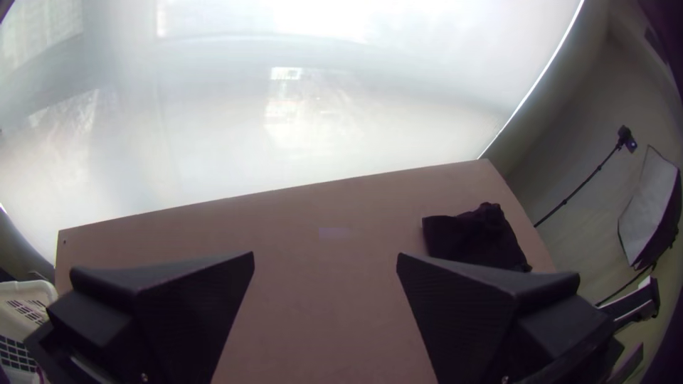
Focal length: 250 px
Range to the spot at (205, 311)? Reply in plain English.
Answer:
Measured from the camera, the spot at (205, 311) is 6.7 centimetres away.
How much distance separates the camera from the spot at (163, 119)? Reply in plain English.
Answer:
Looking through the camera, the spot at (163, 119) is about 37.8 centimetres away.
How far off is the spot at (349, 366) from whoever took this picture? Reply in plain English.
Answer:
In this image, the depth of the spot at (349, 366) is roughly 27.9 centimetres.
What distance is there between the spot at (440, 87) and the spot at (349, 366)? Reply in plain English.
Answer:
The 3D distance between the spot at (440, 87) and the spot at (349, 366) comes to 66.6 centimetres.
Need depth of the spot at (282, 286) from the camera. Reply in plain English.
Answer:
The spot at (282, 286) lies at roughly 32.8 centimetres from the camera.
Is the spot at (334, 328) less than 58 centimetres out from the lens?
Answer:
Yep.
